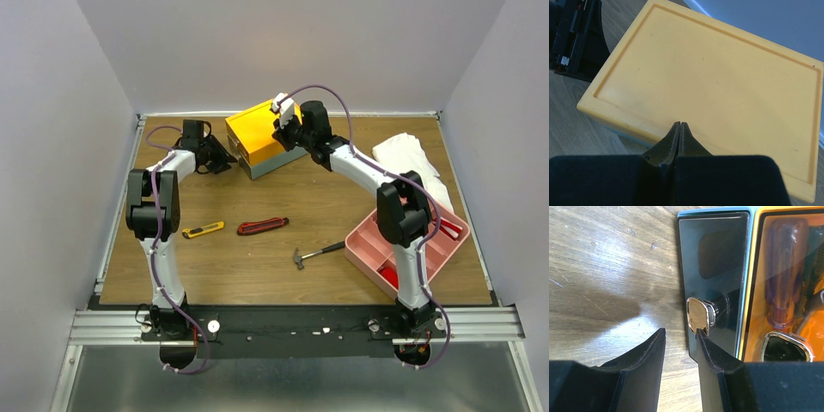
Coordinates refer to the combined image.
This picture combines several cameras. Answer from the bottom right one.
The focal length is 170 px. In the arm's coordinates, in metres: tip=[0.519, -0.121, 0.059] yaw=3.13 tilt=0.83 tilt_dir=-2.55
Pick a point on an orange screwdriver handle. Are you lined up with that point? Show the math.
Orange screwdriver handle: at (787, 283)
Where the gripper would land if lowered straight down: (659, 318)
Gap right in the picture: about 0.033 m
Gap up in the picture: about 0.051 m
Picture right, in the arm's axes = (cos(yaw), sin(yaw)) = (cos(3.13), sin(3.13)) = (-1.000, 0.012)
Picture up, in the arm's axes = (-sin(yaw), cos(yaw)) = (-0.012, -1.000)
Move = gap right * picture right + gap up * picture up = 0.033 * (-1.000, 0.012) + 0.051 * (-0.012, -1.000) = (-0.034, -0.051) m
Target = tip + move = (0.519, -0.121) + (-0.034, -0.051) = (0.485, -0.172) m
Distance to move = sqrt((-0.034)^2 + (-0.051)^2) = 0.061 m
Lined up (within 0.02 m)? 0.061 >= 0.02, so no
